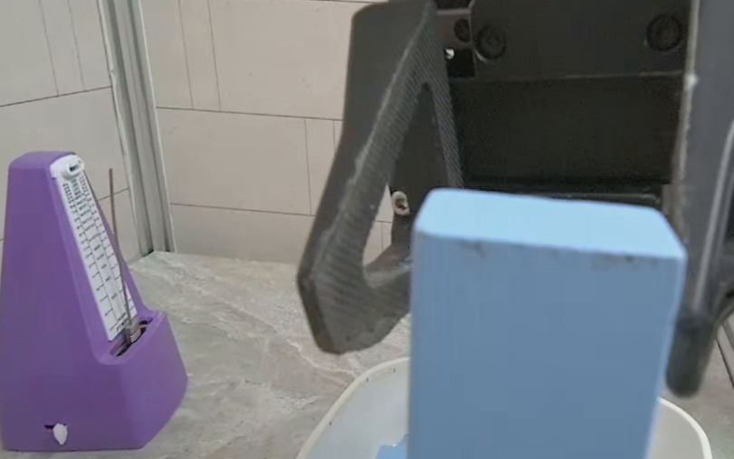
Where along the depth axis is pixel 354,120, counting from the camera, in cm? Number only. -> 13.1
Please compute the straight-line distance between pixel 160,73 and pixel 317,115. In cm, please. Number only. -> 19.8
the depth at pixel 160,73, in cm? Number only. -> 81.9
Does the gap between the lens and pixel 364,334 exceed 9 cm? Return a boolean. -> true
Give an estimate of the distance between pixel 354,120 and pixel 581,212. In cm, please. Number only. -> 7.1
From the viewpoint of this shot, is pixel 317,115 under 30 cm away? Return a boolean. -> false
